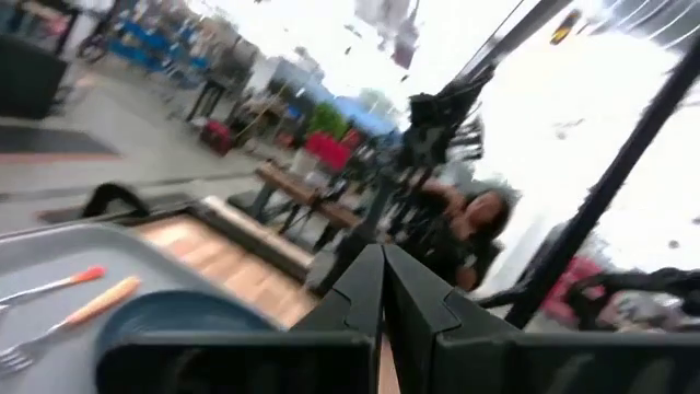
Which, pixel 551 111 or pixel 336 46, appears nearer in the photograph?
pixel 551 111

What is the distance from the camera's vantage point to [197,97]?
5225 mm

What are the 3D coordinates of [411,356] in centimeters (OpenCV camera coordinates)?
(1.2, 3.3, 7.4)

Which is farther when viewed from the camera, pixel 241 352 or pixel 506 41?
pixel 506 41

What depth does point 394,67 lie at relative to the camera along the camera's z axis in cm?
491.6

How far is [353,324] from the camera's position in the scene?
60 millimetres

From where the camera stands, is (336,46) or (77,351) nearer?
(77,351)

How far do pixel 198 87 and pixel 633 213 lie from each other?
5.733 metres

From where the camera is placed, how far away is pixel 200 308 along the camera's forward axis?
48.2cm

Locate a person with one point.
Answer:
(470, 219)

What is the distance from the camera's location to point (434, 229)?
82.77 inches

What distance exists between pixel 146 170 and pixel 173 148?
1031 millimetres

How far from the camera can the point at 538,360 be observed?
0.036 m

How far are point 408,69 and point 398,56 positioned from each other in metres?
0.243

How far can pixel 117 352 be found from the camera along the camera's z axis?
0.114ft

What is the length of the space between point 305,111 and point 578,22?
3.359 m

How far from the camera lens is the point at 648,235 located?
361.9 centimetres

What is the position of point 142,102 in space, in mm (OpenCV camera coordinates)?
(-2946, -1365, 4932)
